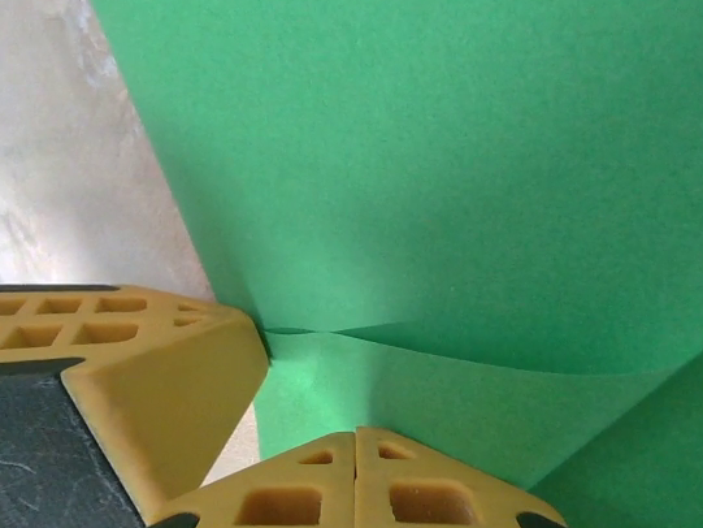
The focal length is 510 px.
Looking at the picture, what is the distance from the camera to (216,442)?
9.8 cm

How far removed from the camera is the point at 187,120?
0.327ft

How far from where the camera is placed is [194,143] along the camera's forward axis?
3.99 inches

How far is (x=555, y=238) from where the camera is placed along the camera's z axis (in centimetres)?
6.1

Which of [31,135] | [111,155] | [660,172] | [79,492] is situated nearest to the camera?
[660,172]

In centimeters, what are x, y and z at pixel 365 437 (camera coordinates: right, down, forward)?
(0.2, 2.9, 8.5)

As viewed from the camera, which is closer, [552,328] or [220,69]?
[552,328]

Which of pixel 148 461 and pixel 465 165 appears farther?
pixel 148 461

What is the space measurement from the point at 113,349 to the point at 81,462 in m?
0.018

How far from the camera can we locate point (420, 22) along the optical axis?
6.1 cm

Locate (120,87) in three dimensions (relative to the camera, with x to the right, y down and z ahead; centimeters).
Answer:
(-5.0, -3.8, 11.1)

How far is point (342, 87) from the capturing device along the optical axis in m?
0.072

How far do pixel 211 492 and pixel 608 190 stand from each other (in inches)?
2.46

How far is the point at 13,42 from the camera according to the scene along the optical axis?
13.7cm

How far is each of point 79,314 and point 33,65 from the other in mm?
77

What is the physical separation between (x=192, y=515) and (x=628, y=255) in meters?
0.060

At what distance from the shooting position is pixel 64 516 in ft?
0.270

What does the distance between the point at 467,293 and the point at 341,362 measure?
0.114 ft

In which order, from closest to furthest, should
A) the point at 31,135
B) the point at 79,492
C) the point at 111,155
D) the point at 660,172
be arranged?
the point at 660,172
the point at 79,492
the point at 111,155
the point at 31,135

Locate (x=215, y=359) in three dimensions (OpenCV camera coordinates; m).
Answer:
(-0.026, 0.018, 0.099)

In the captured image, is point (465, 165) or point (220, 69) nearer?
point (465, 165)

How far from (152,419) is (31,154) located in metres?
0.118

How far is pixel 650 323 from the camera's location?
5.7 centimetres
